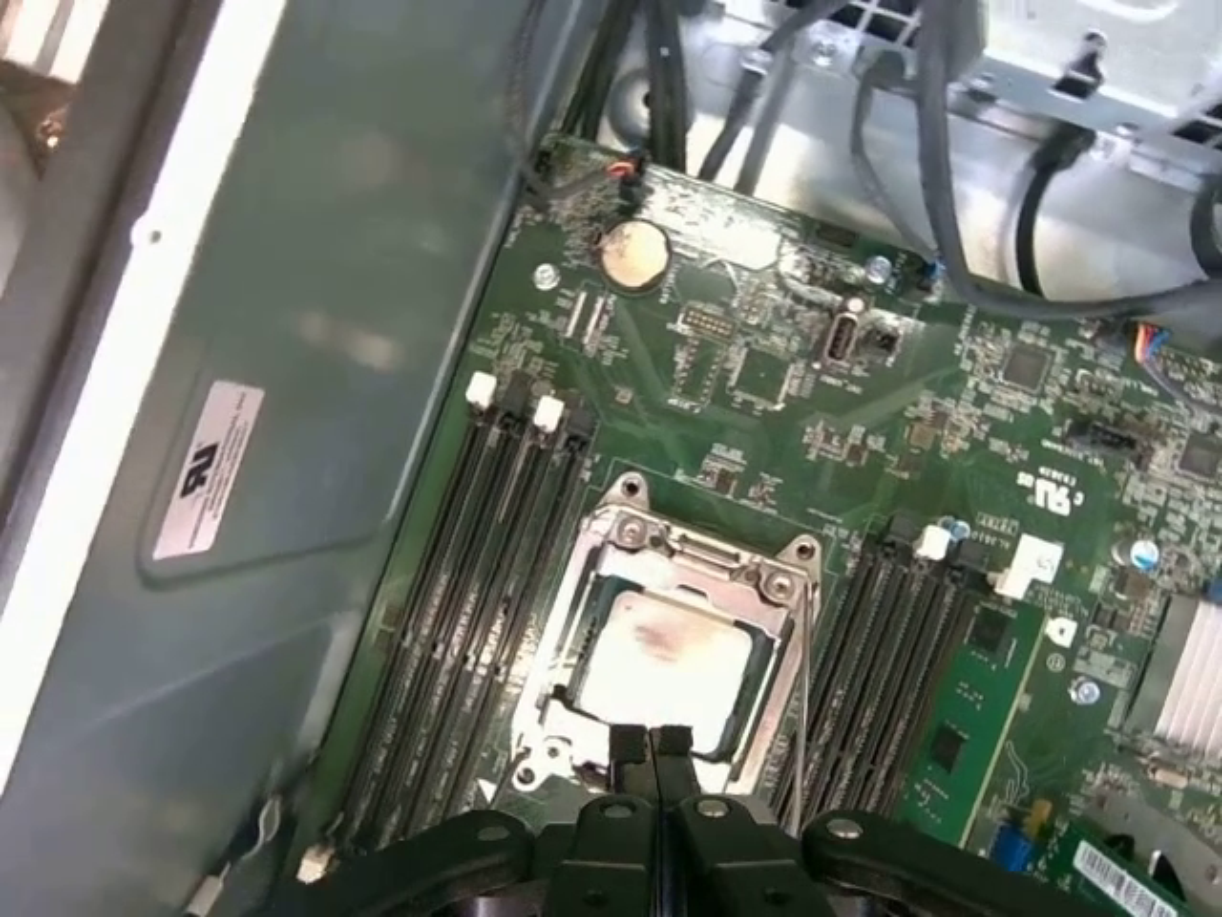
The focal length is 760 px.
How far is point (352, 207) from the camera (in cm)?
14.0
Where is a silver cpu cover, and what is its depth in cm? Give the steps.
Position in the image: (676, 625)
Edges: (546, 621), (786, 703)
Apparent size = √((786 - 546)² + (703 - 621)²) = 254 px
True size ≈ 7.6 cm
Depth = focal length · true size / apparent size = 760 · 7.6 / 254 = 22.7 cm
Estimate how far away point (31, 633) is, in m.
0.09
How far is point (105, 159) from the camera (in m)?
0.08
